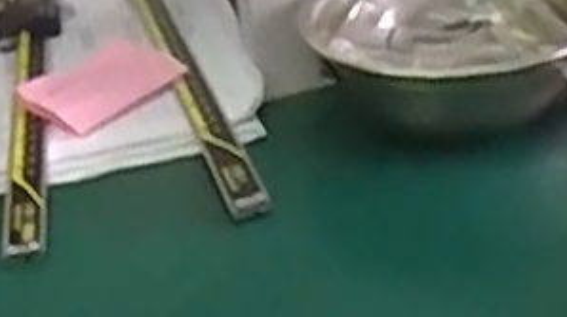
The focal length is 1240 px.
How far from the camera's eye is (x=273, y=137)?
538 mm

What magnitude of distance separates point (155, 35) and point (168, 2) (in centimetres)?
4.5

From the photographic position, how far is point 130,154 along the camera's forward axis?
1.739ft

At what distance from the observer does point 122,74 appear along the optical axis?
0.581 m

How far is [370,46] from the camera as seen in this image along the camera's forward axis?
51.8 cm

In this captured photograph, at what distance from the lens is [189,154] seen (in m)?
0.525

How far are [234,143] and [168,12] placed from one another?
149mm

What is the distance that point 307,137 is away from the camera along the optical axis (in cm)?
54.1

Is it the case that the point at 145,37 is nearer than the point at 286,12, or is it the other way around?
the point at 286,12

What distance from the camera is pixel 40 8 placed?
65.7cm

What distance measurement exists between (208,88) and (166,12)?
9.9 cm

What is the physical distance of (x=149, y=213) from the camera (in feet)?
1.729

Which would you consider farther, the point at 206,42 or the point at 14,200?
the point at 206,42

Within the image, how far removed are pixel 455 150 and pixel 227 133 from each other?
96 millimetres

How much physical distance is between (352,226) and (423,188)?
34 mm

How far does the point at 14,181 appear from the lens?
1.677ft

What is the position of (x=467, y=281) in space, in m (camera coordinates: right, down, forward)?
(0.075, 0.050, 0.501)

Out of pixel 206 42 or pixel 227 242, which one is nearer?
pixel 227 242

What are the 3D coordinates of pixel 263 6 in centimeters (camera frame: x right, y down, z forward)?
(-0.9, -6.5, 53.5)

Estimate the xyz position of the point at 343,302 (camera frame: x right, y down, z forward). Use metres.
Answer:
(0.025, 0.061, 0.522)

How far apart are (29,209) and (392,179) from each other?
0.152 metres
